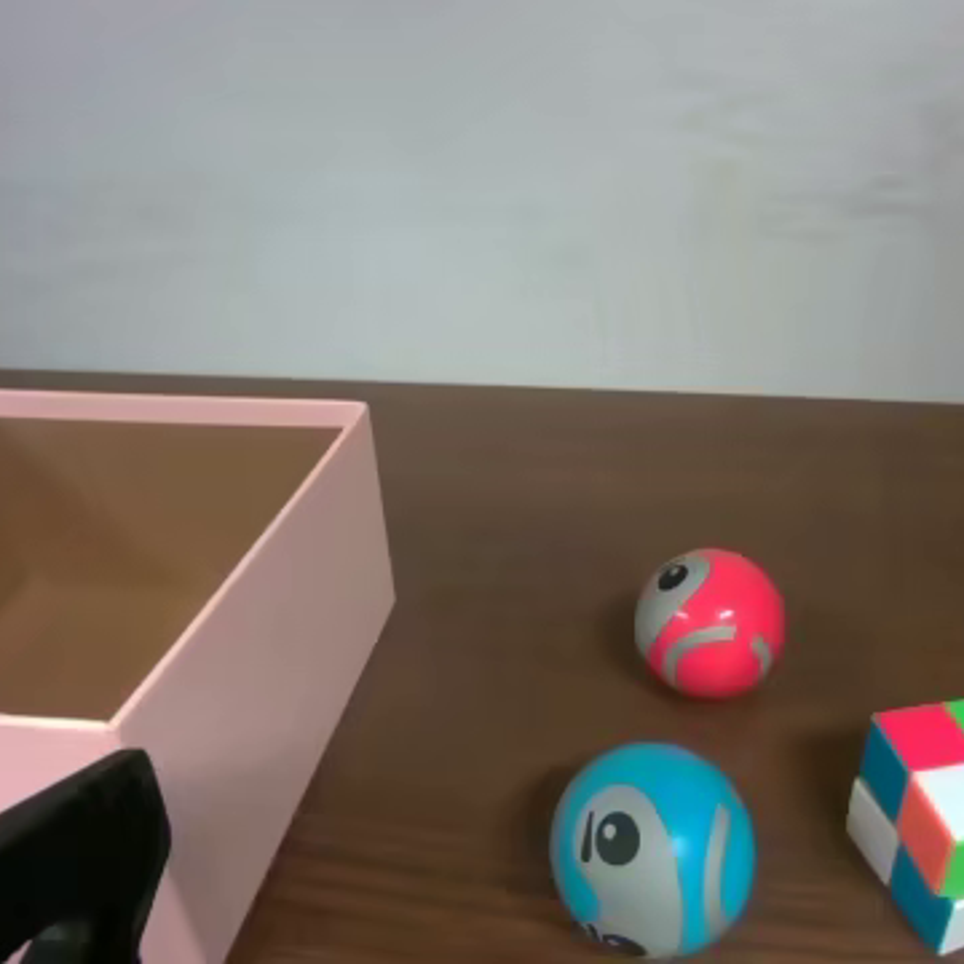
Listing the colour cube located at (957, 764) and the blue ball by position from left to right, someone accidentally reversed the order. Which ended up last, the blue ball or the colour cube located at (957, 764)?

the blue ball

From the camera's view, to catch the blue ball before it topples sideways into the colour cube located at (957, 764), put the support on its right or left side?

right

